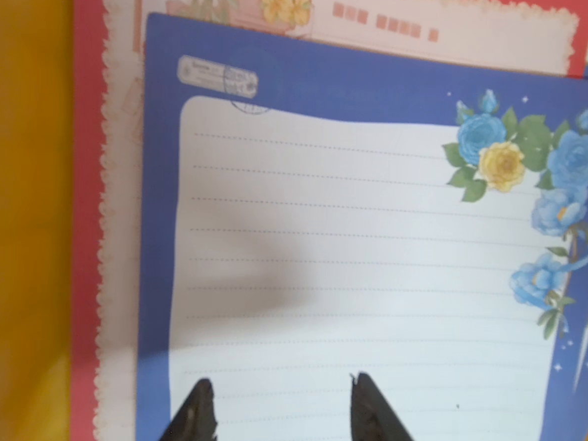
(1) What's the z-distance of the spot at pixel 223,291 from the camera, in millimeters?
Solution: ~116 mm
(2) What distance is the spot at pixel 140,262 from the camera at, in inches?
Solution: ~4.3 in
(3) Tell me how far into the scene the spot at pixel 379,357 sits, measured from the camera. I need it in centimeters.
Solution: ~13.3 cm
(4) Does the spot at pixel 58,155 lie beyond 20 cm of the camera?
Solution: No
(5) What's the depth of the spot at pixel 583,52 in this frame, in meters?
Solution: ~0.119 m
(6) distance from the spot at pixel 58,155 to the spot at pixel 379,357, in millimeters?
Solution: ~128 mm
